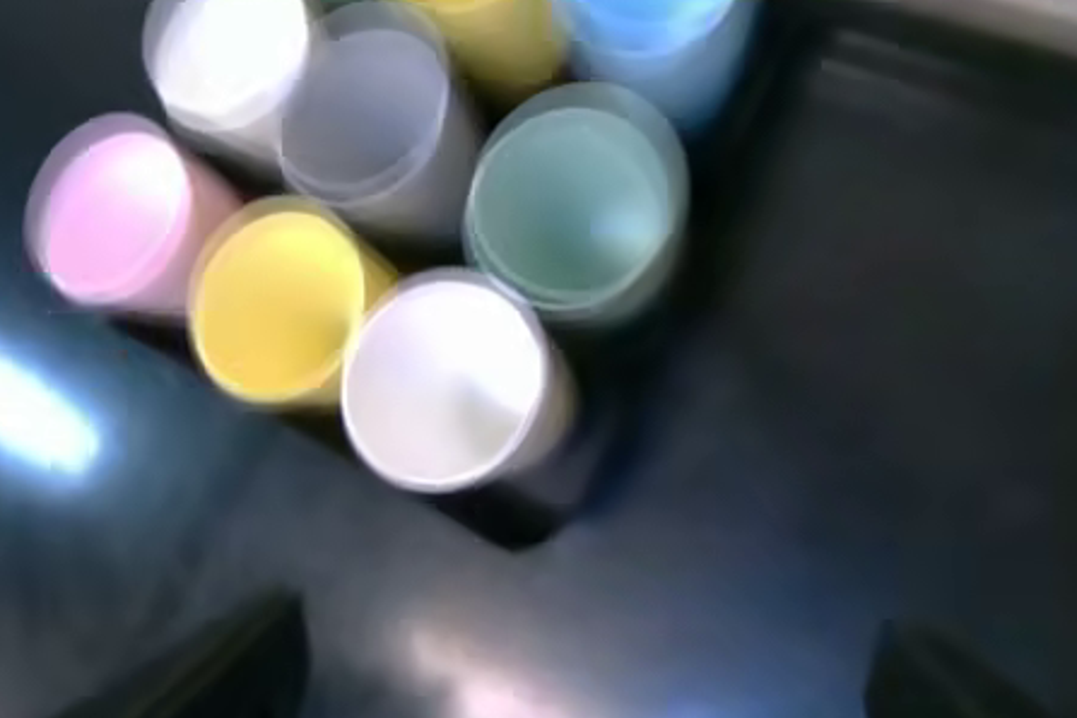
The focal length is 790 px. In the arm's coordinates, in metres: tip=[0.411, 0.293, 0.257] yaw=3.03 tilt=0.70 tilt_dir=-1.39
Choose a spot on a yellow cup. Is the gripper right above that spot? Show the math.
Yellow cup: pixel (292, 283)
Going straight down, the gripper lands at: (725, 548)
Error right in the image: about -0.164 m
Error up in the image: about 0.100 m
Image right, in the arm's axes = (cos(yaw), sin(yaw)) = (cos(3.03), sin(3.03)) = (-0.994, 0.111)
Image up, in the arm's axes = (-sin(yaw), cos(yaw)) = (-0.111, -0.994)
Move = error right * image right + error up * image up = -0.164 * (-0.994, 0.111) + 0.100 * (-0.111, -0.994) = (0.152, -0.118) m
Target = tip + move = (0.411, 0.293) + (0.152, -0.118) = (0.563, 0.175) m
Distance to move = sqrt(0.152^2 + (-0.118)^2) = 0.192 m
Lined up (within 0.02 m)? 0.192 >= 0.02, so no
